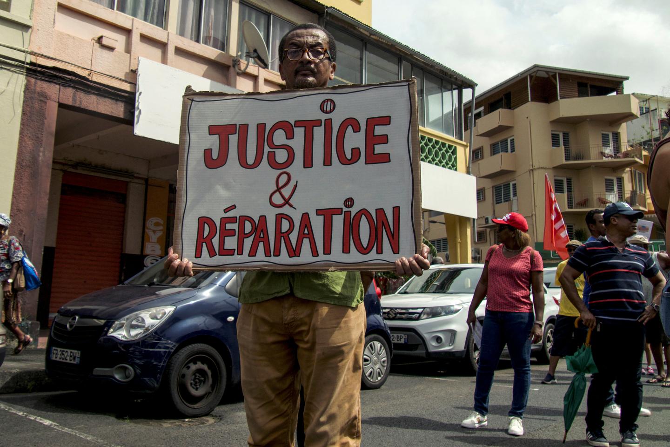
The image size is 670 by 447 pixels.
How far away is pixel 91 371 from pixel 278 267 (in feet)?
11.5

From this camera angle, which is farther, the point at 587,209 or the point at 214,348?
the point at 587,209

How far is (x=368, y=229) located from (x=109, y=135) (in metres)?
9.77

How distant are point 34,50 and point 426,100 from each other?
34.0ft

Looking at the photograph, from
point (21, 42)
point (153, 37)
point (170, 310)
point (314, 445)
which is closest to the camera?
point (314, 445)

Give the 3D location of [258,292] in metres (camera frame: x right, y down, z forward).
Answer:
(-0.31, 0.28, 2.31)

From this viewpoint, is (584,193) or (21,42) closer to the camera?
(21,42)

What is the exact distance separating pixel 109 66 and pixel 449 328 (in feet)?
22.6

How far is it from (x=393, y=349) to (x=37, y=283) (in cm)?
464

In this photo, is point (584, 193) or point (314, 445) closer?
point (314, 445)

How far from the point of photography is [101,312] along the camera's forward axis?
5203 mm

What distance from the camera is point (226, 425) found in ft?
16.0

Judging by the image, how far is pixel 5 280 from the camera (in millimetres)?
6711

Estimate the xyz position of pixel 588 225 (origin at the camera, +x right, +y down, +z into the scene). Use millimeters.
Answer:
(2648, 22, 5980)

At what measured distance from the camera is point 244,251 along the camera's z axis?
2373 mm

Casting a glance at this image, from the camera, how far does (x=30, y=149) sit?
8625 mm

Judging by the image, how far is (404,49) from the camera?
1509 centimetres

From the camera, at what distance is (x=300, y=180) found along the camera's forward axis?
7.89ft

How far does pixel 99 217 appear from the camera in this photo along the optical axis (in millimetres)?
11812

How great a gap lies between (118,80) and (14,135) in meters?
1.96

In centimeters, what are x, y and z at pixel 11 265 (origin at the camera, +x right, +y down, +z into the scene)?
(-382, 50, 675)

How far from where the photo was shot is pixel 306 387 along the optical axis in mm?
2229

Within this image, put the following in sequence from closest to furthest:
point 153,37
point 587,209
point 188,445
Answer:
point 188,445, point 153,37, point 587,209
